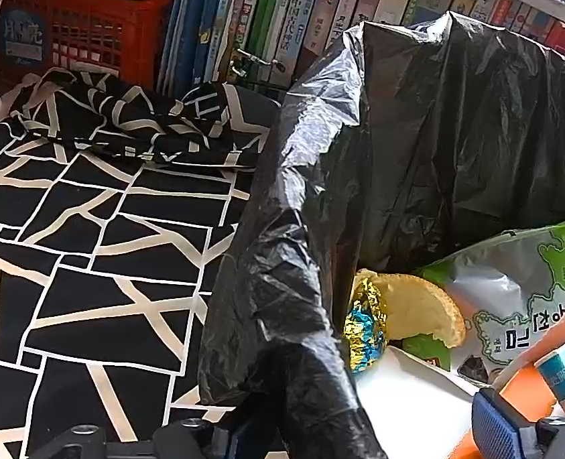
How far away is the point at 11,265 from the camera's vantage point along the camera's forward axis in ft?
1.136

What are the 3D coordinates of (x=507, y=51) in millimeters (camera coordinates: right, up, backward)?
(115, 98, -236)

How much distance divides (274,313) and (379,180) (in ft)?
0.494

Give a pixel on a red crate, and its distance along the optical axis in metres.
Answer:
[82,37], 0.467 metres

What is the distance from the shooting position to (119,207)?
0.409 metres

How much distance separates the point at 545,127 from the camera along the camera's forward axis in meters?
0.252

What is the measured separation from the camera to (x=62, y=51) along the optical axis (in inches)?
19.17

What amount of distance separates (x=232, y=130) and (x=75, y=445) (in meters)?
0.397

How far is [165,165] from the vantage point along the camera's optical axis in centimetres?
45.7

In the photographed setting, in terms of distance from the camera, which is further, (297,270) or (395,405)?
(395,405)

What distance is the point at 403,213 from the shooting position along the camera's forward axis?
276 millimetres

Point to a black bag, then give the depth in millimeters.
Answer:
[484,124], 255 millimeters

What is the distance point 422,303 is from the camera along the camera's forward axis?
26.7 cm

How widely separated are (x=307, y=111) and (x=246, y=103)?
343 mm

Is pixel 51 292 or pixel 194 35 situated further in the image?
pixel 194 35

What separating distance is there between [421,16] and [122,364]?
0.366m

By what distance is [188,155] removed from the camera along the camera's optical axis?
1.507ft

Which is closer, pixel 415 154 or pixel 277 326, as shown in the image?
pixel 277 326

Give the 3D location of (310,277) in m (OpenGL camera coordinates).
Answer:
(0.005, -0.008, -0.085)

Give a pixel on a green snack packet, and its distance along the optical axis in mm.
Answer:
(544, 285), 241 mm
